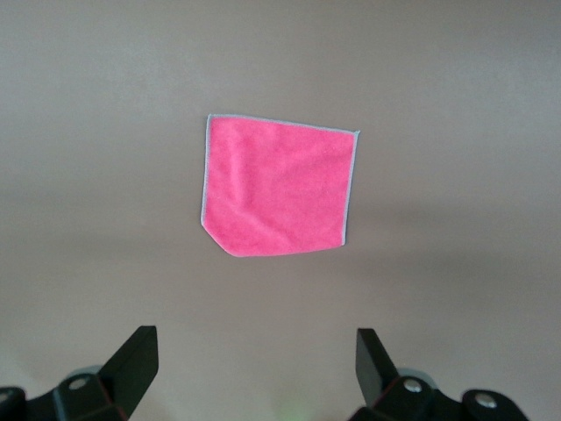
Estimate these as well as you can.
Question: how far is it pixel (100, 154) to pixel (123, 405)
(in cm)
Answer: About 52.8 centimeters.

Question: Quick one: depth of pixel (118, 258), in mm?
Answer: About 595 millimeters.

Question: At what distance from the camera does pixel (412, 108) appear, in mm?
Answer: About 522 millimeters.

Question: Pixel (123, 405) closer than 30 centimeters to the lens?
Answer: Yes.

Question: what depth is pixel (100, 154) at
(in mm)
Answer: About 556 millimeters.

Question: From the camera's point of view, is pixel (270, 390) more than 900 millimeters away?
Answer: No.

